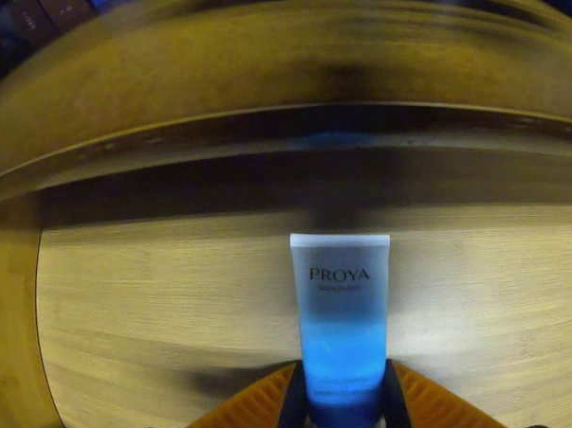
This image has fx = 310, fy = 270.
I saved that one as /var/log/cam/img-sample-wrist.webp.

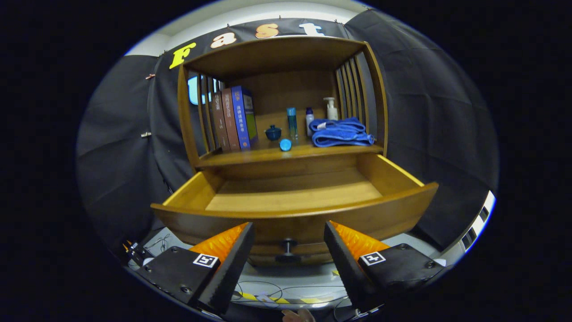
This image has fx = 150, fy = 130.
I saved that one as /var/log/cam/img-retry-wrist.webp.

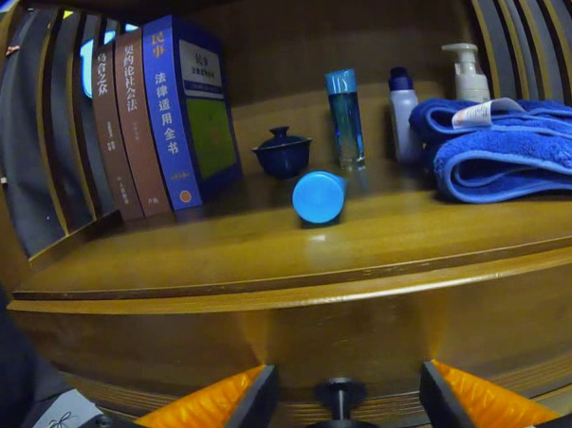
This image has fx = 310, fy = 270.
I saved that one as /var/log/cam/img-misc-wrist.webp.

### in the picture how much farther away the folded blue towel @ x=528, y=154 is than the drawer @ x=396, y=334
0.050 m

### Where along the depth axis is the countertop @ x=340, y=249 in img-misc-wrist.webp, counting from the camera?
0.157 m

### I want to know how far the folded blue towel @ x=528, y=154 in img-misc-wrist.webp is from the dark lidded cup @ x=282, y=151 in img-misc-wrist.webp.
0.297 m

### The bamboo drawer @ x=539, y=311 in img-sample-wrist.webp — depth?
0.132 m

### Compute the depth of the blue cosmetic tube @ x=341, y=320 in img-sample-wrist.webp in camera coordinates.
0.114 m

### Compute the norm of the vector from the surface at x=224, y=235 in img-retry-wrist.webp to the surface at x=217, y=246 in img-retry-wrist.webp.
0.019 m

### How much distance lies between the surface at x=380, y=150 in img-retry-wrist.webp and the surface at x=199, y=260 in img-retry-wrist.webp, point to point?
0.433 m

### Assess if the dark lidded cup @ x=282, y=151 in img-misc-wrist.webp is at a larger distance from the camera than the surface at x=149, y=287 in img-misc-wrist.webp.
yes

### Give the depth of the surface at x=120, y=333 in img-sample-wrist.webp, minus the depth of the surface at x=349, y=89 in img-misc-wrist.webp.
-0.209 m

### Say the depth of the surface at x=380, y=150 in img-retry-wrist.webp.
0.346 m

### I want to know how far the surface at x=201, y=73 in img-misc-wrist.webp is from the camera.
0.417 m

